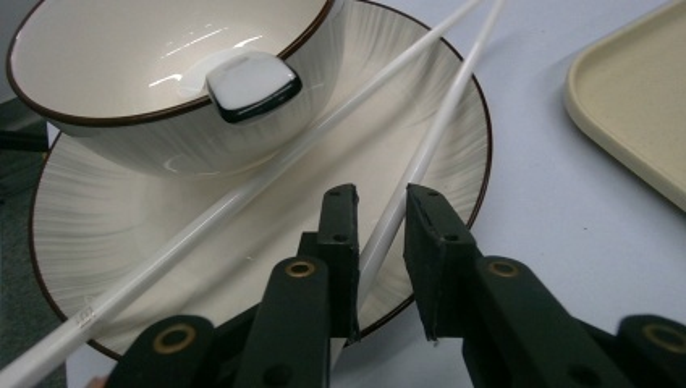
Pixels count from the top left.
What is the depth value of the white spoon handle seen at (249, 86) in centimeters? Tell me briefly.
Looks like 7.1 centimetres.
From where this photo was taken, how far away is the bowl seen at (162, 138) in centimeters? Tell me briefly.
9.9 centimetres from the camera.
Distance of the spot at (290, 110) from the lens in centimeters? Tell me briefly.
Somewhere near 11.2 centimetres.
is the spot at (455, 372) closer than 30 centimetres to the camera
Yes.
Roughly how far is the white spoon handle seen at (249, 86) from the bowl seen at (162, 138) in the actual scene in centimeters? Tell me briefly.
Approximately 4.3 centimetres.
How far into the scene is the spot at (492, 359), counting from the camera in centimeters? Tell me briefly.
6.1 centimetres from the camera.
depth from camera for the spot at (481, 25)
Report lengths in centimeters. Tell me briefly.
The depth is 20.2 centimetres.
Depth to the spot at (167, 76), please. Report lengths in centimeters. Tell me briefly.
Approximately 16.1 centimetres.
